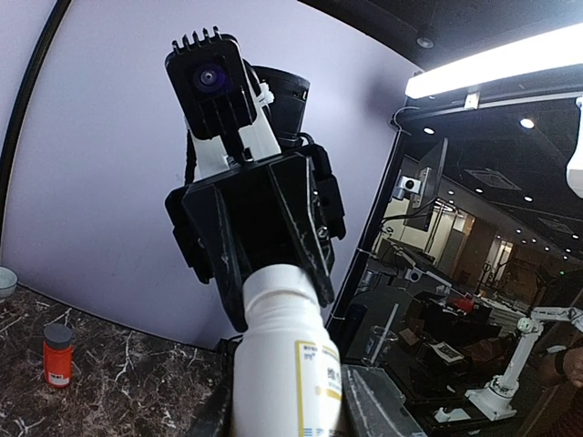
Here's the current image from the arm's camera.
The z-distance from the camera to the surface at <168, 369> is 0.599m.
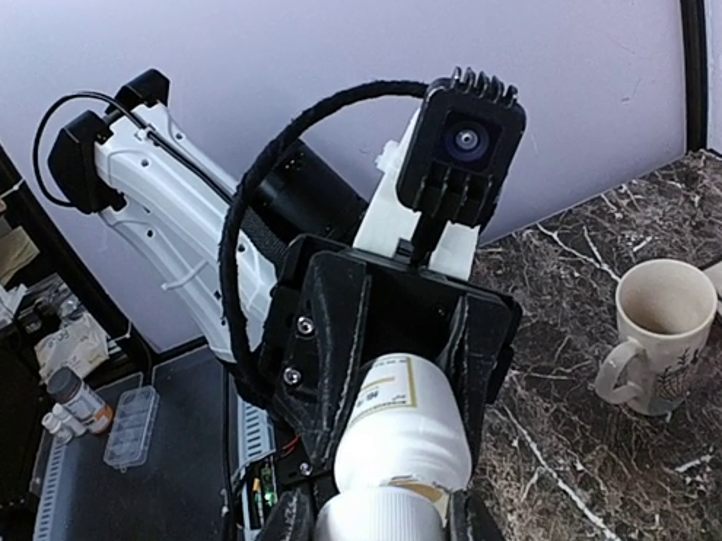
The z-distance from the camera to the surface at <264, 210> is 0.268m.
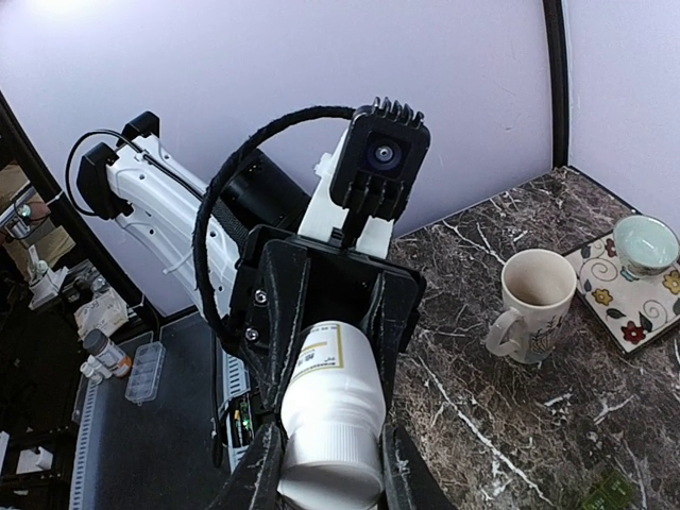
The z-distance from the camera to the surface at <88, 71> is 0.430m.
